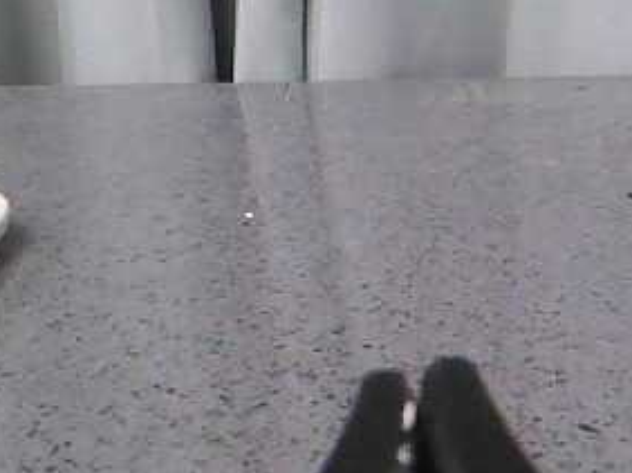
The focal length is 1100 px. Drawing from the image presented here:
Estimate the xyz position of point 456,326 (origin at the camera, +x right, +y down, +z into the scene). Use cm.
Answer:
(4.6, 3.0, 36.6)

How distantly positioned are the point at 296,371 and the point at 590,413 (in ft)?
0.296

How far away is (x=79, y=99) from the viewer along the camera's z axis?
2.049ft

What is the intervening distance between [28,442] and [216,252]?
0.414 ft

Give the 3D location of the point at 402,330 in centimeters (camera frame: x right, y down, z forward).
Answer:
(2.9, 3.1, 36.7)

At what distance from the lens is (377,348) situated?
0.357 metres

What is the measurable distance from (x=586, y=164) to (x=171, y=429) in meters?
0.256

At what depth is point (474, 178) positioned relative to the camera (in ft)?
1.601

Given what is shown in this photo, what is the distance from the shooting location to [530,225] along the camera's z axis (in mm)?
439

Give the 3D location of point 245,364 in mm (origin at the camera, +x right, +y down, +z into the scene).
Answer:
(-22, 40, 353)

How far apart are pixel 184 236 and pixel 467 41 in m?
0.293

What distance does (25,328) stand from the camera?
382mm

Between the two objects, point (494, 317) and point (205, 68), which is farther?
point (205, 68)

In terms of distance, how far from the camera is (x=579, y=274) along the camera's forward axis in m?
0.397

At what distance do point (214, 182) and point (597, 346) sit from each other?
21.1cm

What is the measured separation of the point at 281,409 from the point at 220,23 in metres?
0.373

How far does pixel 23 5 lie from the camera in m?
0.684

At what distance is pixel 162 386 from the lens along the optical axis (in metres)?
0.343

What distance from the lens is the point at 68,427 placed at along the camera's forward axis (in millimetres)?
327
